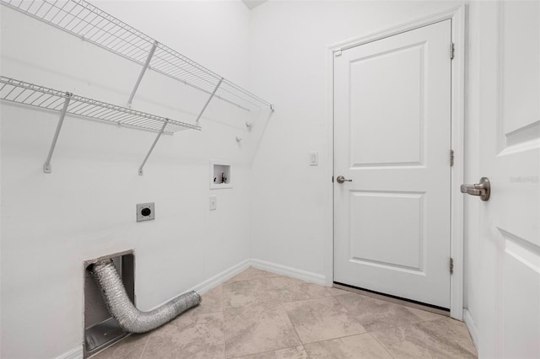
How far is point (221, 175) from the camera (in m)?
2.03
